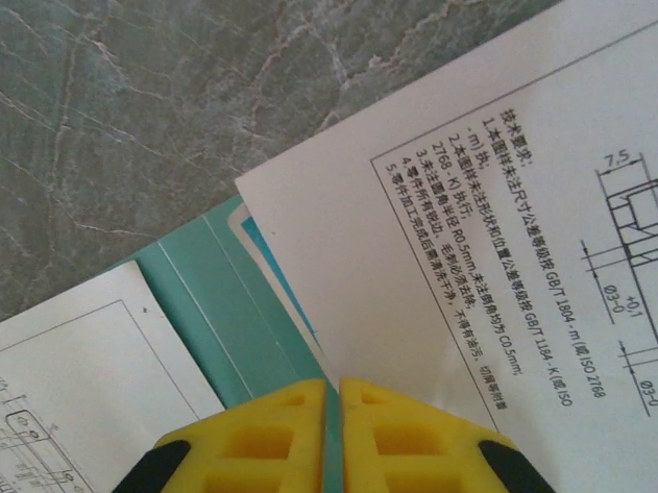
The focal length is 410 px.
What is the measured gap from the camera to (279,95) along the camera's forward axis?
0.302 ft

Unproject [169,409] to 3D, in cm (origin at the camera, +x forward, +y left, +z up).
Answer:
(14.1, 5.5, -5.6)

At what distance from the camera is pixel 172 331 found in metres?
0.127

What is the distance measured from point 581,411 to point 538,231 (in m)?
0.043

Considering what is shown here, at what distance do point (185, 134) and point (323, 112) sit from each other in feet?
0.125

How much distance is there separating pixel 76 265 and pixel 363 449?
0.117m

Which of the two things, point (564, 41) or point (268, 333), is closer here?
point (564, 41)

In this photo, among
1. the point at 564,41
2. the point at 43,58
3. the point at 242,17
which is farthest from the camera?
the point at 43,58

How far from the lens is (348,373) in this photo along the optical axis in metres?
0.105

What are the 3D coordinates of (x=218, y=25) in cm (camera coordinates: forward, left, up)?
(9.1, 2.5, 5.0)

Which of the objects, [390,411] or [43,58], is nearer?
[390,411]

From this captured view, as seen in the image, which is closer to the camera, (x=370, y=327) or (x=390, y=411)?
(x=390, y=411)

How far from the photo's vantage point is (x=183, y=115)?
4.02 inches

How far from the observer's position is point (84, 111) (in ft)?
0.366

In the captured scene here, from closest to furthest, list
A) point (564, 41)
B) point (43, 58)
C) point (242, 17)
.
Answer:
point (564, 41)
point (242, 17)
point (43, 58)

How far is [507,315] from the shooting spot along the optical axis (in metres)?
0.087

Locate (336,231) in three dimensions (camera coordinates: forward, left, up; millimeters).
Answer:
(94, -2, 3)

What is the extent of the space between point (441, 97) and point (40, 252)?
0.138 metres

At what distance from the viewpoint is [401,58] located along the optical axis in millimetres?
81

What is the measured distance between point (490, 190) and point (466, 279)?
0.020 metres

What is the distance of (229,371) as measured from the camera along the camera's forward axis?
0.125 metres

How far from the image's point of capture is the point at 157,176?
0.111 meters

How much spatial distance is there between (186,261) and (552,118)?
9.6cm
